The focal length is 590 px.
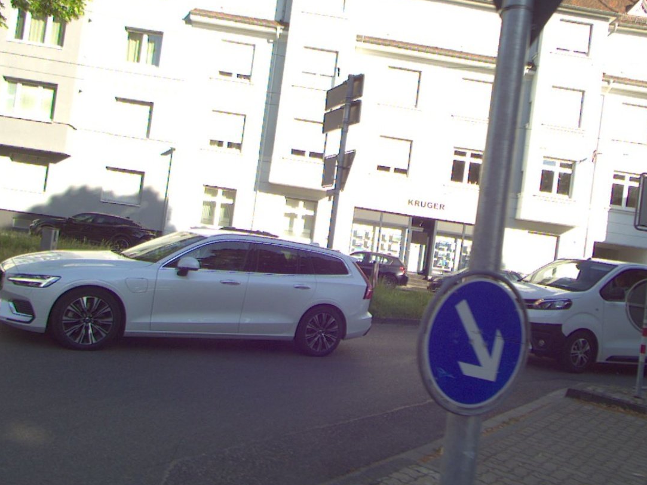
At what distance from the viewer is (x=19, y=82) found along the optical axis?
26.7 metres

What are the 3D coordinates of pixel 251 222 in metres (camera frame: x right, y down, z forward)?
(-3.32, -0.88, 27.46)

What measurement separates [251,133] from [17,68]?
33.9ft

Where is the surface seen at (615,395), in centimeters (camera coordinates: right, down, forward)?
(356, 179, 701)

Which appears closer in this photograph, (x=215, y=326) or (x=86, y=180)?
(x=215, y=326)

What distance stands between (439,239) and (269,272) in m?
20.1

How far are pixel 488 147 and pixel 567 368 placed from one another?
65.9 ft

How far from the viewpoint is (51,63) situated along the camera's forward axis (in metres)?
26.5

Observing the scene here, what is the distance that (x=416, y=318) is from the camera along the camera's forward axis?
41.7 feet

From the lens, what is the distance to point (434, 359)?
8.53 m

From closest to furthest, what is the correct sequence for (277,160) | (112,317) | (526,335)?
(526,335) → (112,317) → (277,160)

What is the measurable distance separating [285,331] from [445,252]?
2132 cm

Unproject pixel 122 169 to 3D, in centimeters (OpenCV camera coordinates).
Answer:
(-915, -319, 2752)

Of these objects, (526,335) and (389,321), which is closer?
(526,335)

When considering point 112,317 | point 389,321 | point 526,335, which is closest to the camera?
point 526,335

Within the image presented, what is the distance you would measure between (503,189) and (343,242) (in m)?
7.95

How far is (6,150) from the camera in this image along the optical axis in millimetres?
27252

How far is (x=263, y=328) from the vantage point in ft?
24.2

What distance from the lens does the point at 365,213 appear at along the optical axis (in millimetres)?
27693

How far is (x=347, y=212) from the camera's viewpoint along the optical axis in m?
27.5

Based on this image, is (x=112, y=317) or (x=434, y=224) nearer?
(x=112, y=317)

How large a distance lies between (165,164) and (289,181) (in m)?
5.79

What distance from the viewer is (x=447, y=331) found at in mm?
12347
